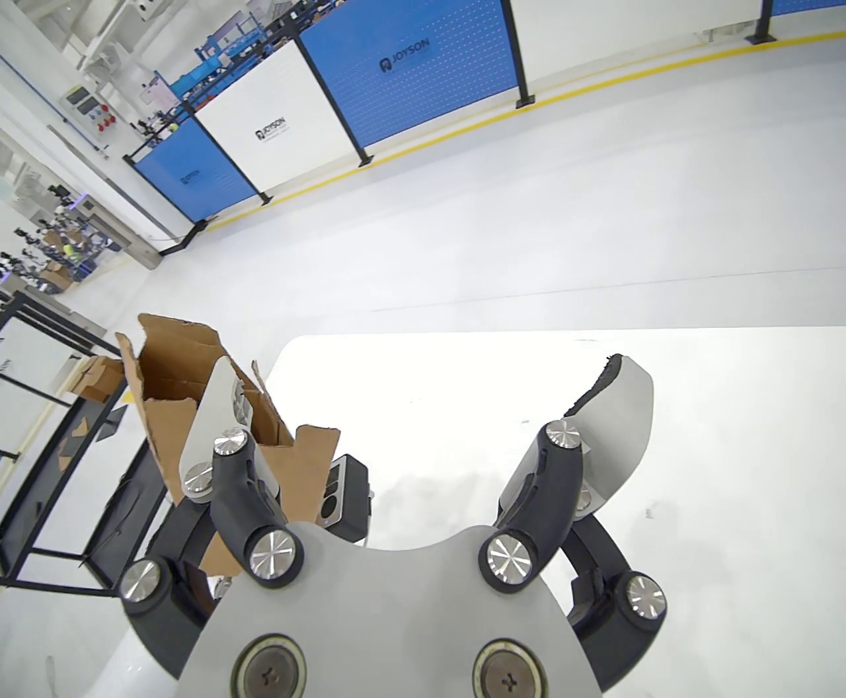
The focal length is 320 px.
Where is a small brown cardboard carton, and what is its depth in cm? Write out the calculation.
Location: (101, 374)
Edge pixels: (87, 399), (110, 358)
Size in pixels = √((110 − 87)² + (399 − 358)²) = 47 px
True size ≈ 15.8 cm
Depth = focal length × true size ÷ size in pixels = 320 × 15.8 ÷ 47 = 107.6 cm
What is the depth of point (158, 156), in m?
3.16
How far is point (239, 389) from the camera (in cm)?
11.5
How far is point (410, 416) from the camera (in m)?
0.52
